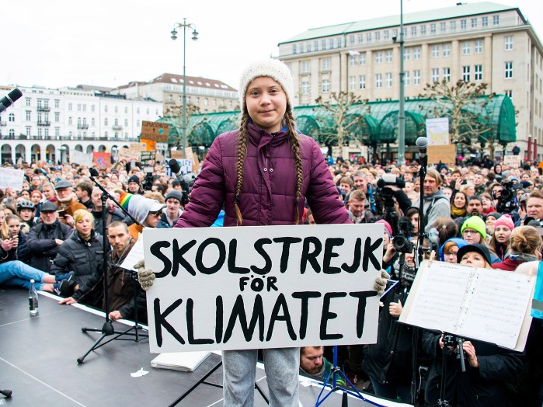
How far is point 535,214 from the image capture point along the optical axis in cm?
627

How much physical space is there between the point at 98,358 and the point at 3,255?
306 centimetres

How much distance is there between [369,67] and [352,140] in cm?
3124

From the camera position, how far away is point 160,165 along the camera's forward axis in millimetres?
21707

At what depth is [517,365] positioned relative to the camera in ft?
11.6

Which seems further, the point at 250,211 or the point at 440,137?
the point at 440,137

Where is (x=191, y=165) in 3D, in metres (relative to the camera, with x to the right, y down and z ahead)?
(-2.34, -1.10, 14.25)

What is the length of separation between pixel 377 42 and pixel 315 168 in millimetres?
75643

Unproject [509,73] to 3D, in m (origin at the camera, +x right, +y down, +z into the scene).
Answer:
(30.40, -16.64, 62.07)

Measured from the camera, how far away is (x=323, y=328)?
2.64 m

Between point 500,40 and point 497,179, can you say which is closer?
point 497,179

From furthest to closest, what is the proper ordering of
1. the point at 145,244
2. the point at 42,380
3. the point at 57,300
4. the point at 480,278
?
the point at 57,300, the point at 42,380, the point at 480,278, the point at 145,244

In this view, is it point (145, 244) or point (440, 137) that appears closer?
point (145, 244)

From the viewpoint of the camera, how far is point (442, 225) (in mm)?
5750

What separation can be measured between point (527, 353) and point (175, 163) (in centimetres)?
337

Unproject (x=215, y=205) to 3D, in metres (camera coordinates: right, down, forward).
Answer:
(-0.30, 0.01, 2.59)

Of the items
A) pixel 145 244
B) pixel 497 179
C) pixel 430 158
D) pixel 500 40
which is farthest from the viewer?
pixel 500 40

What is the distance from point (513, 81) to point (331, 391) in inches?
2663

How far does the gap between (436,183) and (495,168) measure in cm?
1064

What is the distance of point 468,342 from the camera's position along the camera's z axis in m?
3.56

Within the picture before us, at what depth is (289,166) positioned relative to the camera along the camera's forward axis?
2.54m

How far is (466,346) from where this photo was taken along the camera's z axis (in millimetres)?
3547

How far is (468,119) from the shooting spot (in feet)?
115
